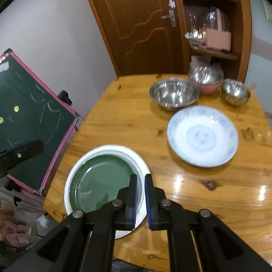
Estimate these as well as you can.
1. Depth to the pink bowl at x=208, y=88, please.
Approximately 34 centimetres
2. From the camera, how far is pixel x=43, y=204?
Approximately 28 centimetres
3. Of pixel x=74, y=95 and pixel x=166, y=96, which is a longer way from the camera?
Pixel x=74, y=95
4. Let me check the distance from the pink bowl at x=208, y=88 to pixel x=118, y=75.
Approximately 148 centimetres
